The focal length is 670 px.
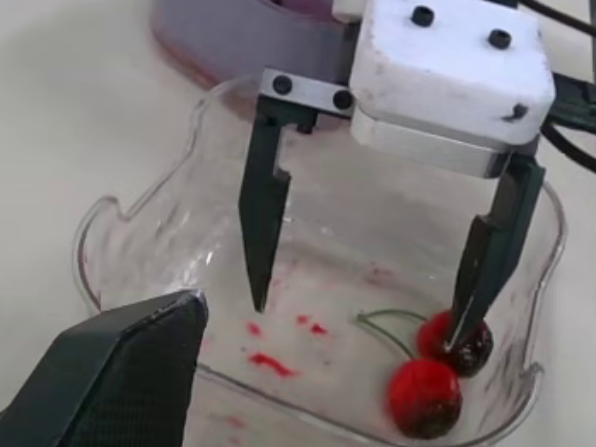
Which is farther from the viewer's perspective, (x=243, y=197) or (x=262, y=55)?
(x=262, y=55)

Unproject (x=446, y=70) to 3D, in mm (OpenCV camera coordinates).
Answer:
(34, -35, 152)

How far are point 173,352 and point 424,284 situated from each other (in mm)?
221

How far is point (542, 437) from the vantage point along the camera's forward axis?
24.7 centimetres

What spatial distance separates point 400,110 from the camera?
6.18 inches

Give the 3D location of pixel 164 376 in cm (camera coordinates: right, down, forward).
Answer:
(-1.6, 1.9, 8.4)

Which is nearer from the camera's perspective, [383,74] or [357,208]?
[383,74]

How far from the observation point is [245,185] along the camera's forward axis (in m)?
0.232

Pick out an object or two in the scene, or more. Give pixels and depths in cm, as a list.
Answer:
- cherries [424,379]: 24.8 cm

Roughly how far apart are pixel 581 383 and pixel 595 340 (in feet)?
0.092

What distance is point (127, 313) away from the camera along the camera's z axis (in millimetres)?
87

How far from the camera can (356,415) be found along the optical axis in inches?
9.56

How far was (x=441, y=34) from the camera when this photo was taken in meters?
0.161

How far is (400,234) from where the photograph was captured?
1.040 ft

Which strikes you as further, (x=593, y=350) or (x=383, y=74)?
(x=593, y=350)

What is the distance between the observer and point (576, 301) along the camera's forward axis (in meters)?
0.306

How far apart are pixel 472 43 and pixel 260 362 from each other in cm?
14.5
